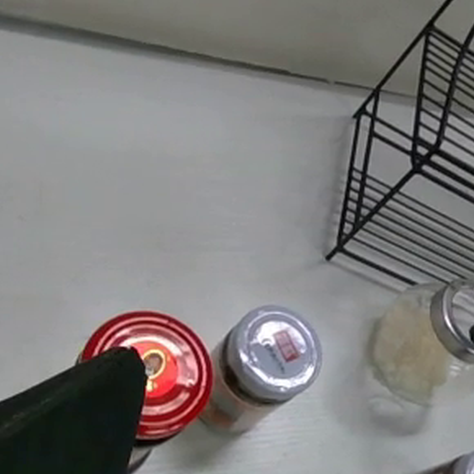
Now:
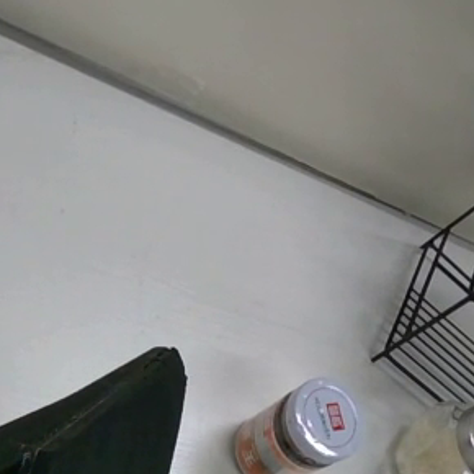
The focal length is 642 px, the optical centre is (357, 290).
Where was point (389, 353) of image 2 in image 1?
[343, 247]
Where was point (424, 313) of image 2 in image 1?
[371, 191]
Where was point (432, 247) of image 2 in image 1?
[365, 114]
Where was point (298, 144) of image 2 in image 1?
[183, 33]
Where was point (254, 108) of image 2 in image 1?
[117, 2]
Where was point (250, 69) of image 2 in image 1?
out of view
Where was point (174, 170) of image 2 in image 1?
[43, 103]
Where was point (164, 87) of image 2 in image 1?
[1, 2]
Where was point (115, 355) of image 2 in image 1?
[34, 337]
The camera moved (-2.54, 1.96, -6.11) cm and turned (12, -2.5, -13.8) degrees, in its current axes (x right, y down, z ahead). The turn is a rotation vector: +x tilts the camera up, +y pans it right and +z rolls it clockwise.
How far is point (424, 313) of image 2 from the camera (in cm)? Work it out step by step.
Match in image 1: (371, 191)
Lens distortion: small
Without the rotation = (371, 191) rotated by (-12, 2.5, 13.8) degrees = (406, 334)
Shift in y = 334 − 313 = 21 px
Pixels from centre = 334 − 290 = 44 px
Depth = (focal length × move down − pixels from centre × move ahead) ÷ shift = (642 × 1.96 − 44 × (-6.11)) ÷ 21 = (1258.32 − (-268.84)) ÷ 21 = 1527.16 ÷ 21 = 72.7 cm
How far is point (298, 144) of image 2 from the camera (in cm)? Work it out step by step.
Match in image 1: (183, 33)
Lens distortion: small
Without the rotation = (183, 33) rotated by (-12, 2.5, 13.8) degrees = (268, 152)
Shift in x = 268 − 298 = -30 px
Pixels from centre = 268 − 357 = -89 px
Depth = (focal length × move right − pixels from centre × move ahead) ÷ shift = (642 × (-2.54) − (-89) × (-6.11)) ÷ (-30) = (-1630.68 − 543.79) ÷ (-30) = -2174.47 ÷ (-30) = 72.5 cm
